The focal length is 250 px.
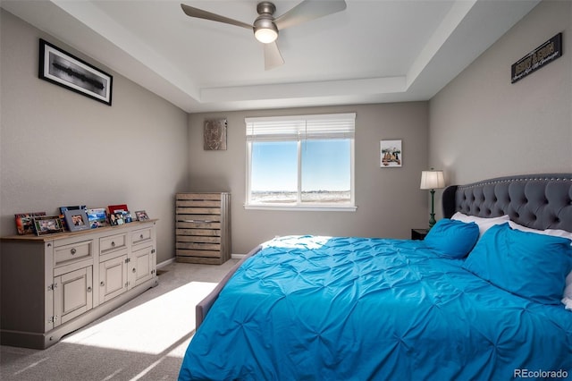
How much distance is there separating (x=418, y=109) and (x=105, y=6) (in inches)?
159

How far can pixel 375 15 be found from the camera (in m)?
2.29

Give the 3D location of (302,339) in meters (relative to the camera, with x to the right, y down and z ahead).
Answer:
(0.08, 0.74, 1.23)

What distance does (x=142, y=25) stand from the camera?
244cm

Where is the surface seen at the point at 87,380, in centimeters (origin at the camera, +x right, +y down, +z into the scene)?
(-122, 116, 153)

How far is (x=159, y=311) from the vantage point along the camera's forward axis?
242cm

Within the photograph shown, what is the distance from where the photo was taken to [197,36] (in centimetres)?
260

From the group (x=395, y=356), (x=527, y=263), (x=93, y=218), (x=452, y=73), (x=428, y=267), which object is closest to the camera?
(x=395, y=356)

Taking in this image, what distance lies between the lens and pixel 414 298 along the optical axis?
1310mm

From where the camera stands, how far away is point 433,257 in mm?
2096

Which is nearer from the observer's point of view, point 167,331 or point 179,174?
point 167,331

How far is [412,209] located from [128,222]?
3.92 metres

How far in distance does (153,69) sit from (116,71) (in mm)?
469

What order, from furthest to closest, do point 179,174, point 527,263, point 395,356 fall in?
point 179,174 → point 527,263 → point 395,356

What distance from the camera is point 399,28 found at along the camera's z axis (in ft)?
8.10

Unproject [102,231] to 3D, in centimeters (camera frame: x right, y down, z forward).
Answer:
(-171, 38, 233)

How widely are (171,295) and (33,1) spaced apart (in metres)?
2.80

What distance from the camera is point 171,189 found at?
13.3ft

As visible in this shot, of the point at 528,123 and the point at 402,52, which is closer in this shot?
the point at 528,123

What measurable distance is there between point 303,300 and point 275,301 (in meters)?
0.15

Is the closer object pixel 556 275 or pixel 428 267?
pixel 556 275

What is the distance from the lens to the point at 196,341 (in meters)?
1.29

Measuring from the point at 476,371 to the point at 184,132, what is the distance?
462cm
